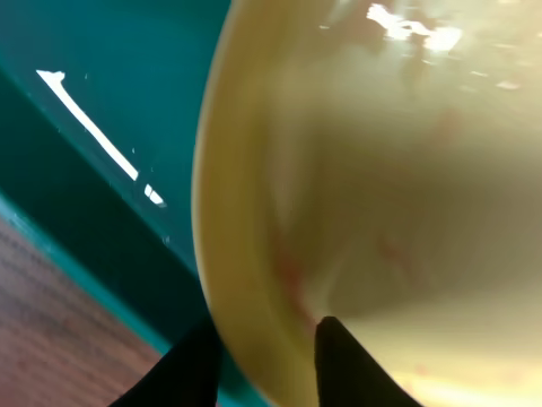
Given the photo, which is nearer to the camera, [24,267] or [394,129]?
[394,129]

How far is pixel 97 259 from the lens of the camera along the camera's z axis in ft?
0.285

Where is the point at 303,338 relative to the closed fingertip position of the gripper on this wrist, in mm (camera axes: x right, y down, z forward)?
(9, 2, 3)

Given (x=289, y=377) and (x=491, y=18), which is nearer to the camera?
(x=491, y=18)

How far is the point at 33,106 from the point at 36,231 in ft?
0.090

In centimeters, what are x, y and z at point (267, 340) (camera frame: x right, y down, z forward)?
(-0.1, 3.5, 9.2)

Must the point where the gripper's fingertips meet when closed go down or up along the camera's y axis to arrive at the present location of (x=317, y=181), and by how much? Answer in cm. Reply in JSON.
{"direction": "up", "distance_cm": 3.9}

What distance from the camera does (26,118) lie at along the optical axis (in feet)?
0.262

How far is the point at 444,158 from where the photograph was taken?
0.078m

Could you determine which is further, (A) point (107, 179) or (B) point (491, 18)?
(A) point (107, 179)

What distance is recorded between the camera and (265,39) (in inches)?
2.65

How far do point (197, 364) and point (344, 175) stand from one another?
4.9 centimetres

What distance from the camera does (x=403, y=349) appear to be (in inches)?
4.05

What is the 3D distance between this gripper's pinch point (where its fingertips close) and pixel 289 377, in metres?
0.013

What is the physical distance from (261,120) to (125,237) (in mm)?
46

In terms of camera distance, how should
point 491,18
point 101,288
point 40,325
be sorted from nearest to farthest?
point 491,18, point 101,288, point 40,325

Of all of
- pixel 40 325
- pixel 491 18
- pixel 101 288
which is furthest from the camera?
pixel 40 325

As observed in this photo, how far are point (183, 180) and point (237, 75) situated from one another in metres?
0.031

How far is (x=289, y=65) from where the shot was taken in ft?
0.228

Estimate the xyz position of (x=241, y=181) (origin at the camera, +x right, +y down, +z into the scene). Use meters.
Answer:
(-0.006, -0.005, 0.079)

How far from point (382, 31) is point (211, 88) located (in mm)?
33

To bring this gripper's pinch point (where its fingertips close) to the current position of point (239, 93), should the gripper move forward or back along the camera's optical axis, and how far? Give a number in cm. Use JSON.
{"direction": "back", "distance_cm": 2.4}

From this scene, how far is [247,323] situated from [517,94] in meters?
0.076

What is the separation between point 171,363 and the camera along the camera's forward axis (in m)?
0.067

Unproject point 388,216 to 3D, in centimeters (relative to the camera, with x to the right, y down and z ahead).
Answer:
(2.7, 0.3, 8.5)

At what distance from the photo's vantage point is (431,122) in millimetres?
74

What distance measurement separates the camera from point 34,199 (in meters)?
0.079
